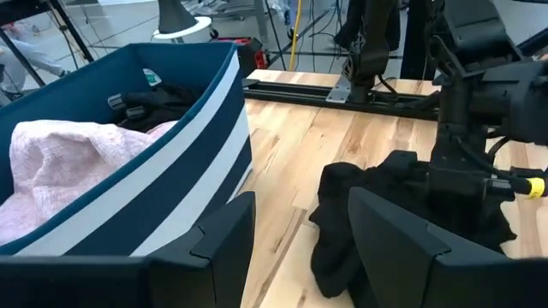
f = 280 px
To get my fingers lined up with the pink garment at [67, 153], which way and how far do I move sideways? 0.244 metres to the left.
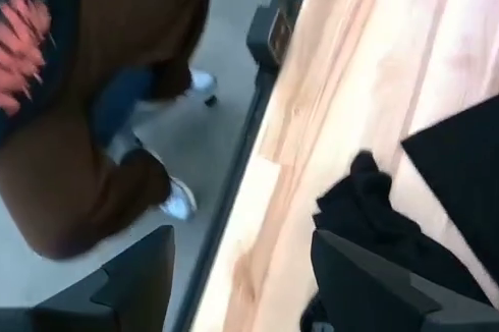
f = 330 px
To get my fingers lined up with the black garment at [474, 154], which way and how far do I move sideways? 0.200 metres to the right.
